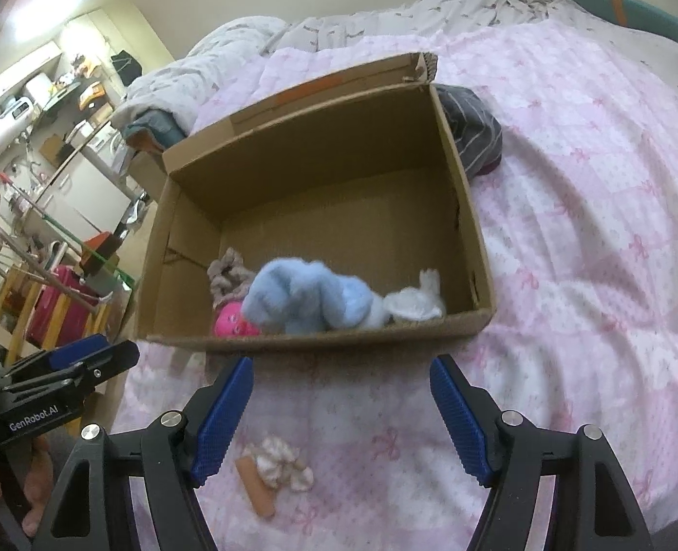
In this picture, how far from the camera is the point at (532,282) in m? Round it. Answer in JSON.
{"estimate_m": 0.21}

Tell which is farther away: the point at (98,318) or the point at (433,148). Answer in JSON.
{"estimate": "point at (98,318)"}

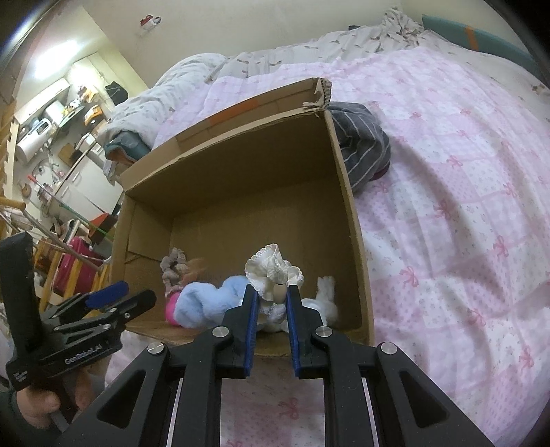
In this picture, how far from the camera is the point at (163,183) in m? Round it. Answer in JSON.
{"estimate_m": 0.24}

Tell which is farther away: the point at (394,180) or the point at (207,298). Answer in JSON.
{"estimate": "point at (394,180)"}

